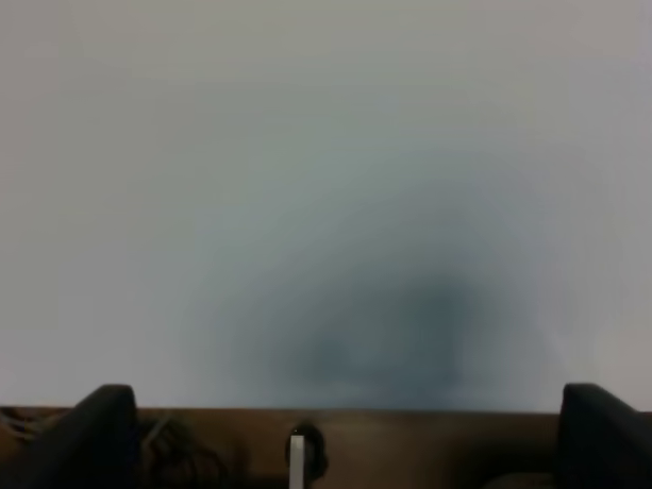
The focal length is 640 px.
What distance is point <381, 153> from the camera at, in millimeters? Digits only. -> 347
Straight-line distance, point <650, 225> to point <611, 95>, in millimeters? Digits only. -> 71
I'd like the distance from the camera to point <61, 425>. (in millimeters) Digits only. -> 106
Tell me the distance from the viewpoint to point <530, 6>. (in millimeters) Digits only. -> 351
